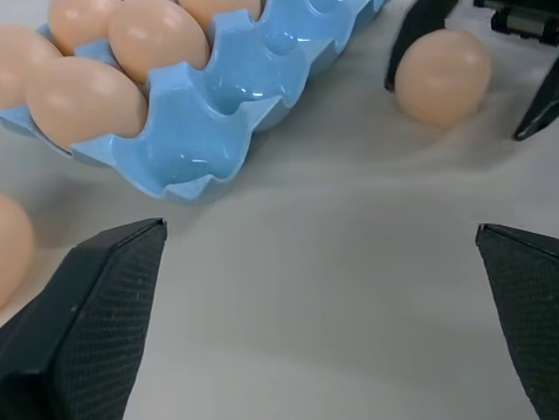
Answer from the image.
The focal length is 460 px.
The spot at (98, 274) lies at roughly 7cm from the camera.
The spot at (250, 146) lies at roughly 22cm from the camera.
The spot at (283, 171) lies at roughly 21cm from the camera.
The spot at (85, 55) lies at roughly 21cm from the camera.
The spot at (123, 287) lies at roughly 8cm from the camera.
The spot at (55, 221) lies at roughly 20cm from the camera.
